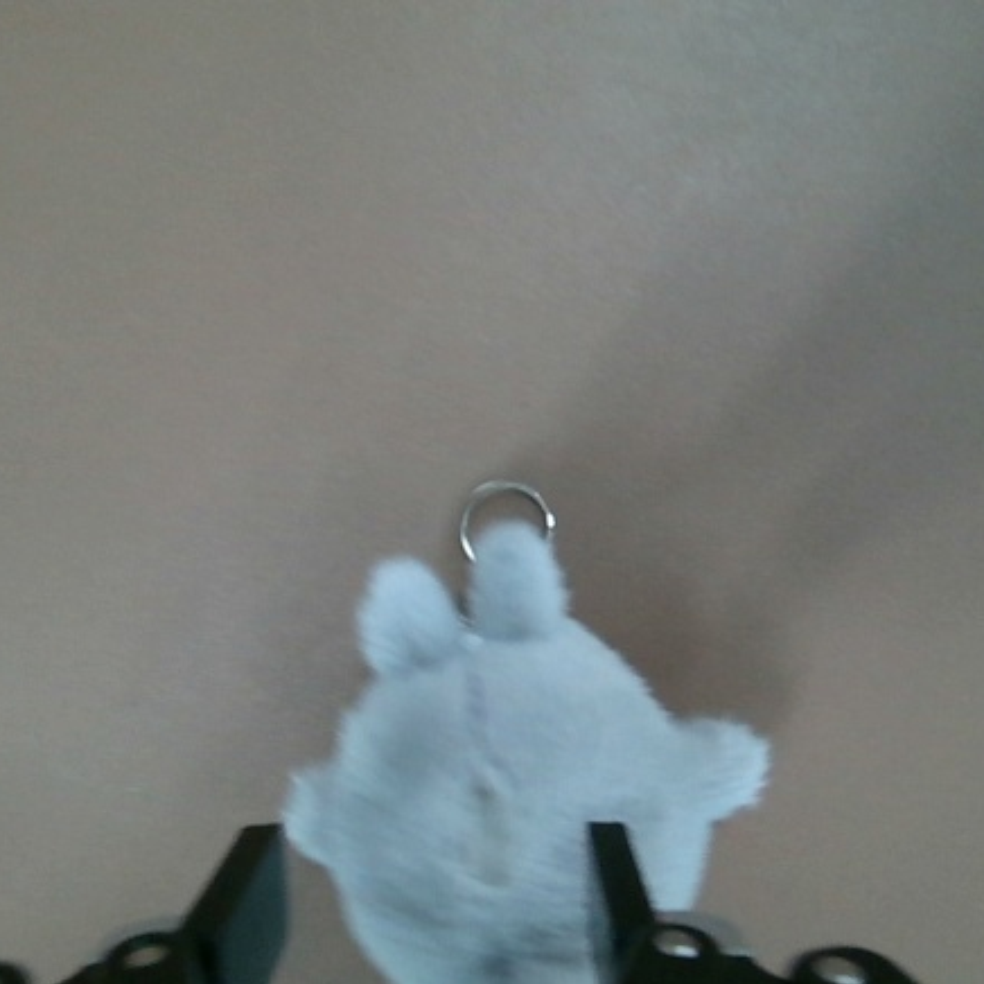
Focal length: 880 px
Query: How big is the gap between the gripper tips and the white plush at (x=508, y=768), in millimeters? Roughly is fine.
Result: 27 mm
